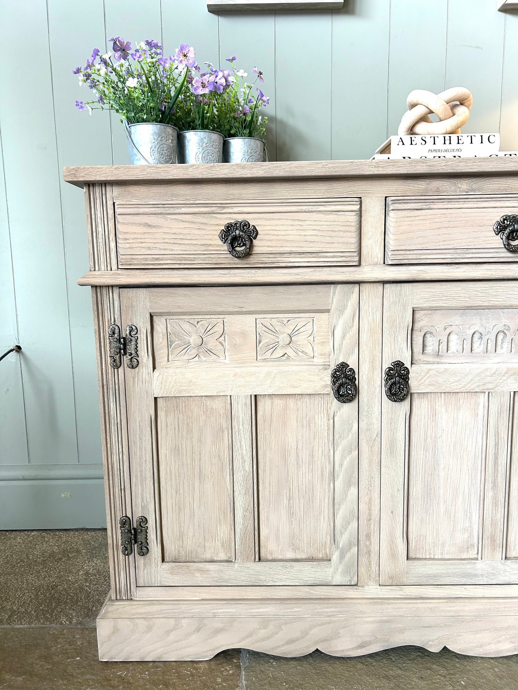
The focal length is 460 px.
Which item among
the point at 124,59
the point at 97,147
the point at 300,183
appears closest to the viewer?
the point at 300,183

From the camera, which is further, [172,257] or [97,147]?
[97,147]

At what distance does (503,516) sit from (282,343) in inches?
24.4

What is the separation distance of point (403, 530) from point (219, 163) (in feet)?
2.92

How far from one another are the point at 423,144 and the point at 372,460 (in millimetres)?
709

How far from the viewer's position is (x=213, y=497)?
1.02 m

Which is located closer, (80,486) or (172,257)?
(172,257)

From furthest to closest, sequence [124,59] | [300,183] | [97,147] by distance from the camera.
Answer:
[97,147], [124,59], [300,183]

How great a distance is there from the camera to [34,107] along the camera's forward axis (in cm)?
144

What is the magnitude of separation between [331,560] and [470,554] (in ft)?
1.02

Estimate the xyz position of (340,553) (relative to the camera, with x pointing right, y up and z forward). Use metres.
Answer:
(0.18, -0.47, 1.03)

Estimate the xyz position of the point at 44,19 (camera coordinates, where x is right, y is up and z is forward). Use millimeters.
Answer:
(-656, 996, 1400)

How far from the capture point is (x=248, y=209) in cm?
94

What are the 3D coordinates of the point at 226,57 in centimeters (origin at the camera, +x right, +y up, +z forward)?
(-10, 87, 139)

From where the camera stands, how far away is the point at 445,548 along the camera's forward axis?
40.3 inches

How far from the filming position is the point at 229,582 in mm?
1036

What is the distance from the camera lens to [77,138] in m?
1.44

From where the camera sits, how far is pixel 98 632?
1.03 meters

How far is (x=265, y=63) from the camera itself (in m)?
1.39

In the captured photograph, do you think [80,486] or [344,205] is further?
[80,486]

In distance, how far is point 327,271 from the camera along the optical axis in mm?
949

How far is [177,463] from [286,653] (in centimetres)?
50

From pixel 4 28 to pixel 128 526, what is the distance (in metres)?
1.51
